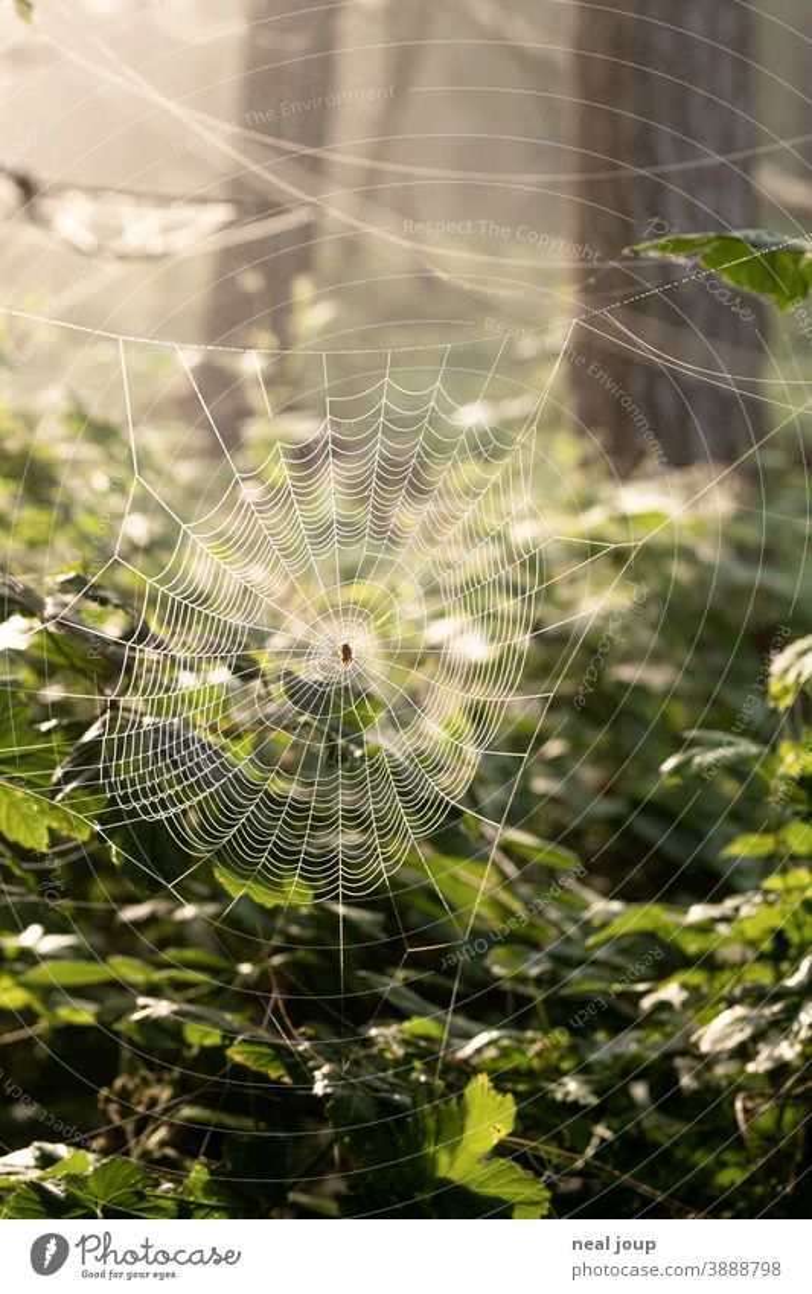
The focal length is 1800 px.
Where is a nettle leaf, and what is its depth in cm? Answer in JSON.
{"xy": [469, 1148], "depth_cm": 82.1}
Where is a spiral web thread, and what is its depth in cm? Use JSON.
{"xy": [331, 639], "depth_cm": 108.9}
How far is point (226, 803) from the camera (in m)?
0.949
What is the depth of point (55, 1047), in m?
1.044
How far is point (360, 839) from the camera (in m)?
0.986
